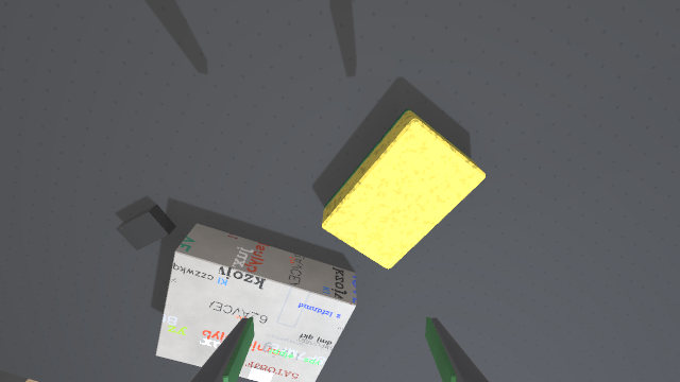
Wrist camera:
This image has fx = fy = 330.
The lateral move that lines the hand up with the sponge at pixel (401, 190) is 4.5 centimeters right.
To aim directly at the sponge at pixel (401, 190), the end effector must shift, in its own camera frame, up.
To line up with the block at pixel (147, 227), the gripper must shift left.
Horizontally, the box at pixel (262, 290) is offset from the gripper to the left.
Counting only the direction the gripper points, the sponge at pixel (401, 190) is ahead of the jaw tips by 9.7 centimeters.
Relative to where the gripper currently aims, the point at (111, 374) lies 27.7 centimeters left and 20.5 centimeters down.
